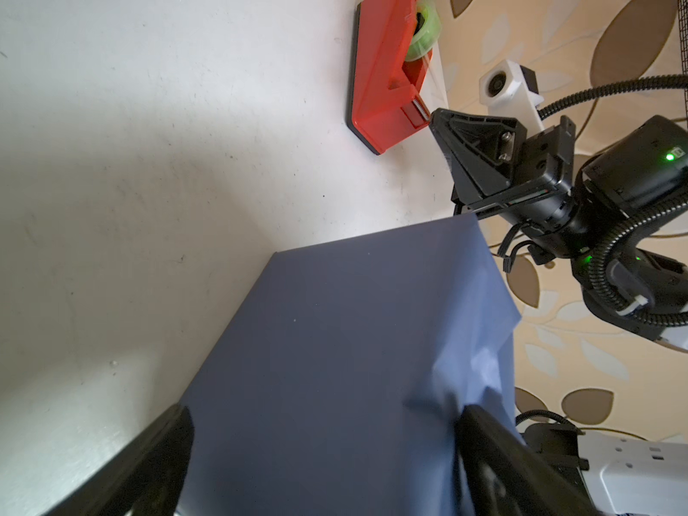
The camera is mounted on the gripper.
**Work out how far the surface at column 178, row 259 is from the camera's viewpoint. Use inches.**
Approx. 5.8 in

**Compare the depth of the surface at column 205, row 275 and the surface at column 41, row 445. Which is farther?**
The surface at column 205, row 275

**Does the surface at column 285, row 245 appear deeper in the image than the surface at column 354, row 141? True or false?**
False

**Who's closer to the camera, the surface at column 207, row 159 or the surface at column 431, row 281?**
The surface at column 431, row 281

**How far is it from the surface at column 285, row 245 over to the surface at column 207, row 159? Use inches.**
Approx. 2.9 in

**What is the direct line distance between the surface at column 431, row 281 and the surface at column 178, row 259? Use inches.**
Approx. 5.0 in

